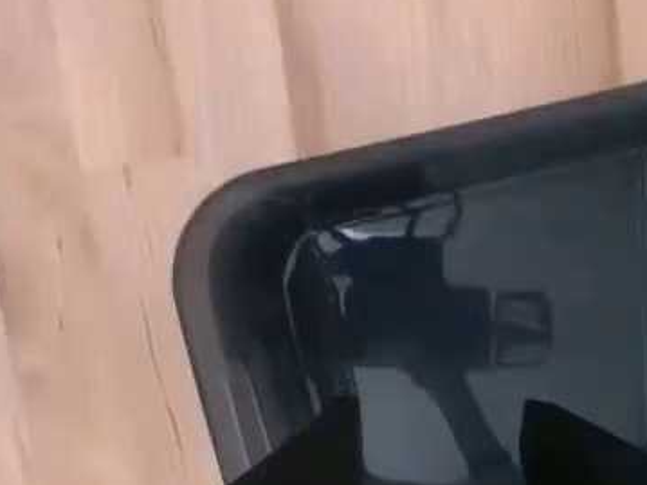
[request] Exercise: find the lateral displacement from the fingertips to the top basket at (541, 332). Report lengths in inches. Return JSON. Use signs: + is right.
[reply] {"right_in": 1.9}
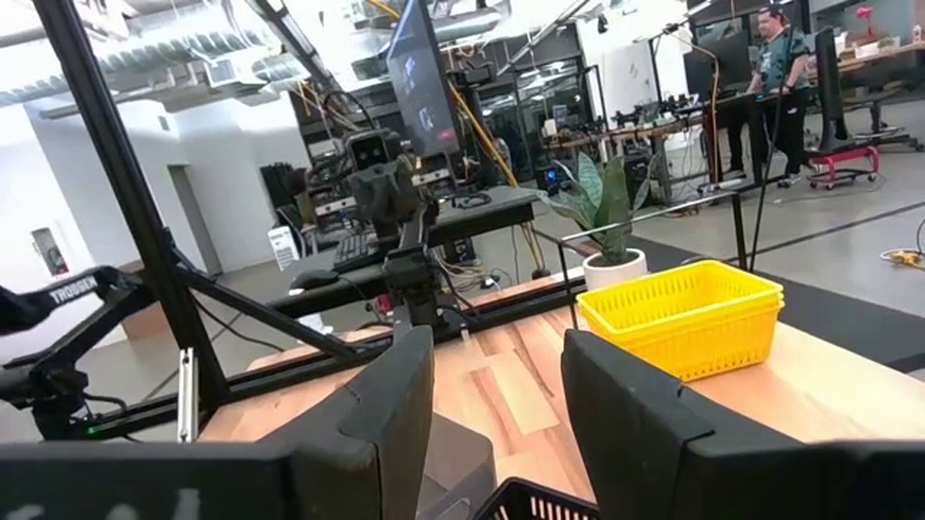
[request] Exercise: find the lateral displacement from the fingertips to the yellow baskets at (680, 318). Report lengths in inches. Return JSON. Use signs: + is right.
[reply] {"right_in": 7.0}
